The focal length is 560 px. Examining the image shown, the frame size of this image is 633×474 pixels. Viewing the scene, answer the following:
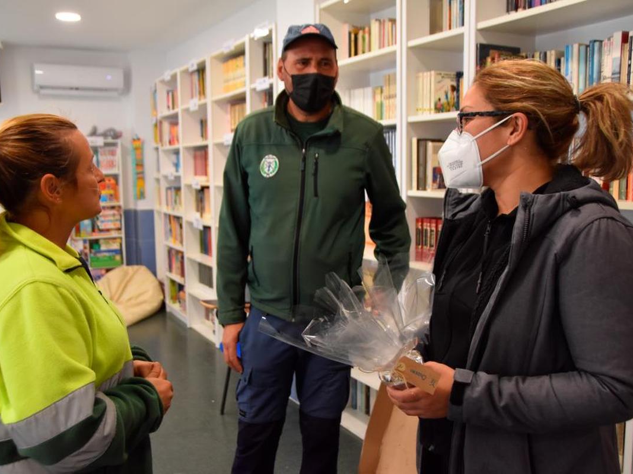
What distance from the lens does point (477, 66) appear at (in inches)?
91.8

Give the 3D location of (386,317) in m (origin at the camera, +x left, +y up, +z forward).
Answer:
(-0.17, -0.19, 1.34)

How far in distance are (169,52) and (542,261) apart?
6302 mm

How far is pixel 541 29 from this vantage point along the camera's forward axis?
2368 millimetres

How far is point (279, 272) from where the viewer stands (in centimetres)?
184

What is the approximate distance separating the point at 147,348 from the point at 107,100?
10.9 ft

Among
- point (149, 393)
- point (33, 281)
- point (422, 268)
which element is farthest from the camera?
point (422, 268)

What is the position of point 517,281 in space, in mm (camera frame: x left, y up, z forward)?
(-389, -85, 1076)

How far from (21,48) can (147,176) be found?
1926 mm

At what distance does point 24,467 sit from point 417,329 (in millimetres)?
862

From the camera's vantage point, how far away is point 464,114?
1289 millimetres

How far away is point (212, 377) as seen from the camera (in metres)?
4.14

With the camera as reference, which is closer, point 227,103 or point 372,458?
point 372,458

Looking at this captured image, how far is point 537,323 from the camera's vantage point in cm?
105

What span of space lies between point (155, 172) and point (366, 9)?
420 cm

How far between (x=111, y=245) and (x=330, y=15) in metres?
4.52

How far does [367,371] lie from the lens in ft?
4.05

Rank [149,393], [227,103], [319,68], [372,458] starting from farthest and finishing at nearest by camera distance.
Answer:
[227,103]
[372,458]
[319,68]
[149,393]

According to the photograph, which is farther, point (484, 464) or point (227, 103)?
point (227, 103)

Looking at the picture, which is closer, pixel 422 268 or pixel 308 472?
pixel 308 472

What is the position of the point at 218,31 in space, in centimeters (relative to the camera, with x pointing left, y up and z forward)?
(92, 192, 520)

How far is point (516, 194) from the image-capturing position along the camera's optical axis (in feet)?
4.02

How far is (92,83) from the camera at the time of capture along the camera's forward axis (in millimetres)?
6358
